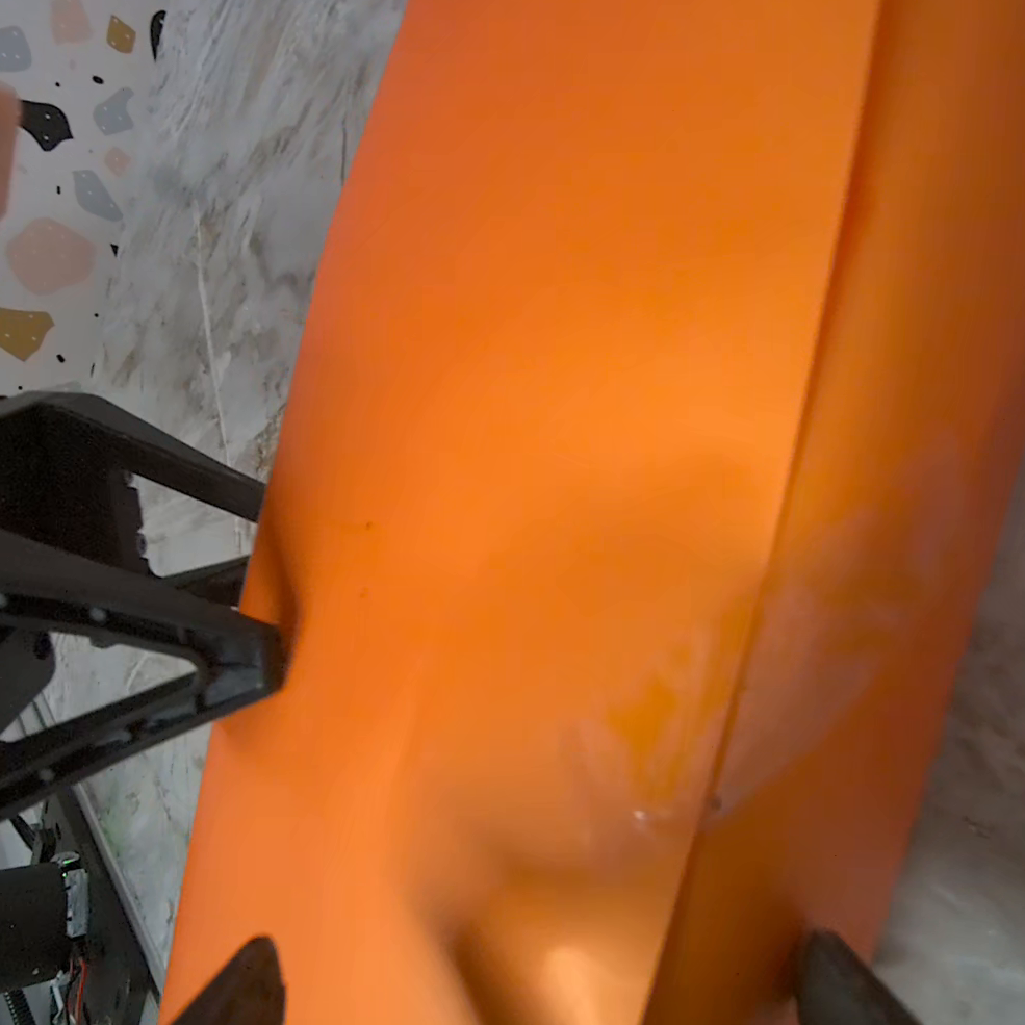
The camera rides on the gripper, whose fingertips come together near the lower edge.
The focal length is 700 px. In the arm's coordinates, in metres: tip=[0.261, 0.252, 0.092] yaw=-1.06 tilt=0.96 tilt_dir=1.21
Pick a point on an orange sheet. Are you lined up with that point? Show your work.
Orange sheet: pixel (733, 202)
Going straight down, the gripper lands at: (545, 972)
Gap right in the picture ≈ 0.038 m
Gap up in the picture ≈ 0.086 m
Picture right, in the arm's axes = (cos(yaw), sin(yaw)) = (cos(-1.06), sin(-1.06)) = (0.489, -0.872)
Picture up, in the arm's axes = (-sin(yaw), cos(yaw)) = (0.872, 0.489)
Move = gap right × picture right + gap up × picture up = 0.038 × (0.489, -0.872) + 0.086 × (0.872, 0.489) = (0.094, 0.009) m
Goal = tip + move = (0.261, 0.252) + (0.094, 0.009) = (0.355, 0.261) m
Distance to move = √(0.094² + 0.009²) = 0.094 m
Lined up (within 0.02 m)? 0.094 ≥ 0.02, so no
